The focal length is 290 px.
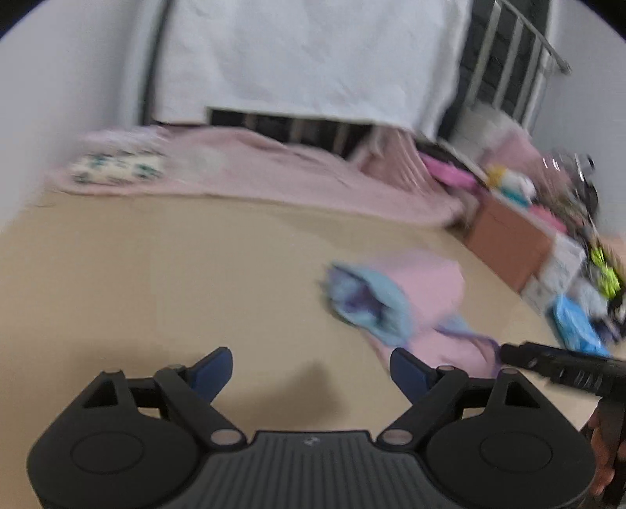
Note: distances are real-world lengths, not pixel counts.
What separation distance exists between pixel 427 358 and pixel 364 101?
643 millimetres

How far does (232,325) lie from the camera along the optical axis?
0.828 feet

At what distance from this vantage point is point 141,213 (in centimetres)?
37.1

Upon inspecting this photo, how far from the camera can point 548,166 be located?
1.572 feet

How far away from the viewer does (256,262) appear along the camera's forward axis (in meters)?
0.34

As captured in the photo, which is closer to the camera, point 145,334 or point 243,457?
point 243,457

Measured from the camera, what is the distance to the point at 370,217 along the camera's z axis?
0.57 meters

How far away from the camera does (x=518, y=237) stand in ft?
1.54

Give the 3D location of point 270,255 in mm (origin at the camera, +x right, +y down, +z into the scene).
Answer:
(-54, -36, 365)

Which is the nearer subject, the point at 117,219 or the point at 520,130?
the point at 117,219

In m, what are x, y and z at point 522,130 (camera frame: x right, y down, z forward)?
(0.616, -0.450, 0.605)

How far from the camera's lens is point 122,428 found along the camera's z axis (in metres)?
0.05

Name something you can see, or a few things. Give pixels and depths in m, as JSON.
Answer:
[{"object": "white sheet", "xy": [313, 59], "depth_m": 0.567}, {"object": "large pink blanket", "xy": [274, 172], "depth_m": 0.589}, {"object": "brown box", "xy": [509, 243], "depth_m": 0.492}, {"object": "patterned folded cloth", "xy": [117, 168], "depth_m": 0.373}]

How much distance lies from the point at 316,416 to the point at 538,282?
1.634 ft

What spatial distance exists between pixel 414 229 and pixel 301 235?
28.9 cm

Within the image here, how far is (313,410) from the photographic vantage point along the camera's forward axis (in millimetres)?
201

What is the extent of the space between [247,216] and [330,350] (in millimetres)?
268

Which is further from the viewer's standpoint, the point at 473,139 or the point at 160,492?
the point at 473,139
